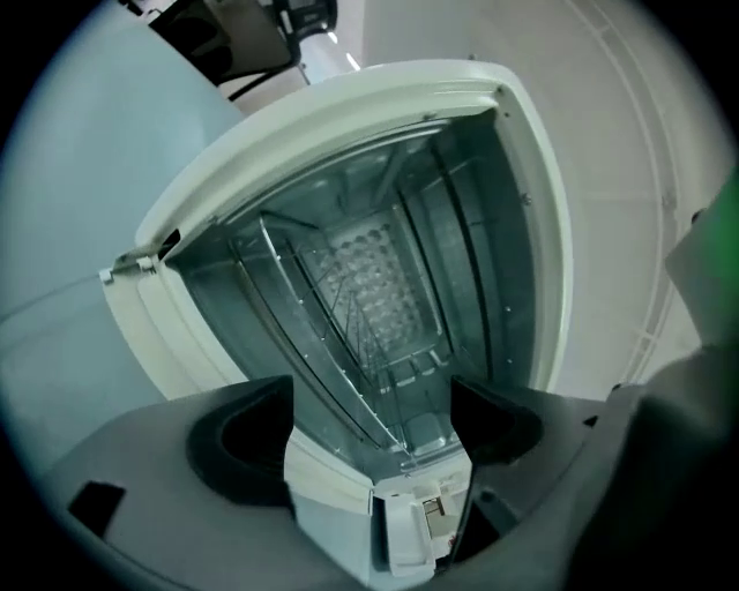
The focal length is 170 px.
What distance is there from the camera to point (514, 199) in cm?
11.1

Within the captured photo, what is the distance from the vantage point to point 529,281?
0.433ft
